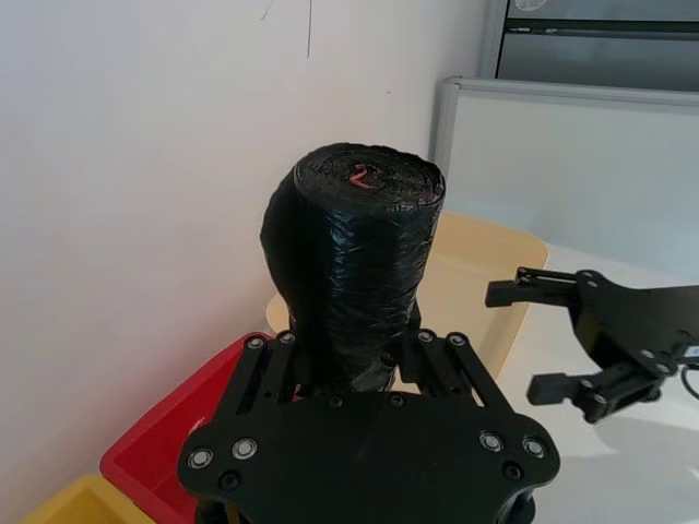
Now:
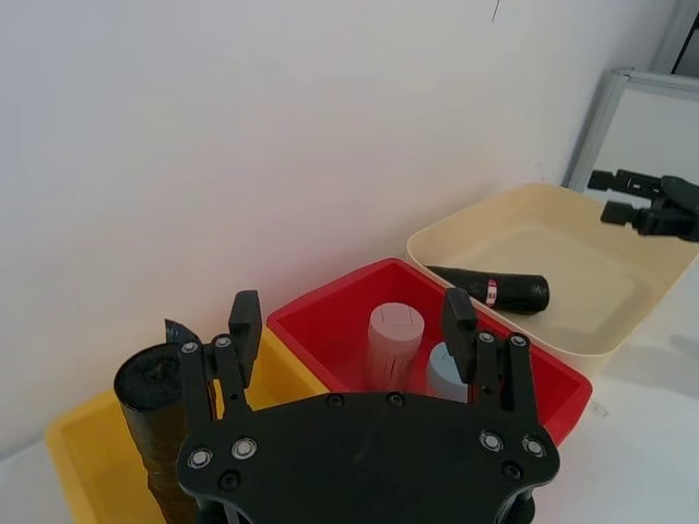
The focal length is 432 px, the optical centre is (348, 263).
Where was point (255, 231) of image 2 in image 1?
[55, 360]
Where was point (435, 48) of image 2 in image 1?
[246, 95]
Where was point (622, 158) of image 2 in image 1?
[471, 161]
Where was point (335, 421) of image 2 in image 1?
on the gripper
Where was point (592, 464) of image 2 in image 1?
hidden
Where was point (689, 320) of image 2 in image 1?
[557, 315]
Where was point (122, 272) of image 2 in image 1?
out of view
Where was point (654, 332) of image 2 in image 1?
[530, 337]
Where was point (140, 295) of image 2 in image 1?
out of view
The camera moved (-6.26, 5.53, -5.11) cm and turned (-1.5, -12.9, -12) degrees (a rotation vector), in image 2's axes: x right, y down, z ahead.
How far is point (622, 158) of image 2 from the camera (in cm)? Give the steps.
Same point in image 1: (471, 161)
Lens distortion: small
Corrected for the turn = (471, 161) rotated by (1.5, 12.9, 12) degrees = (609, 180)
Disparity in y = 180 - 158 = 22 px
Pixels from centre = 180 - 263 = -83 px
Depth = (focal length * move down - pixels from centre * move ahead) / disparity = (432 * 5.53 - (-83) * (-5.11)) / 22 = (2388.96 - 424.13) / 22 = 1964.83 / 22 = 89.3 cm
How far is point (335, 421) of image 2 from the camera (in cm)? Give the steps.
Same point in image 1: it moves with the camera, so can't triangulate
Estimated depth ≈ 11.0 cm
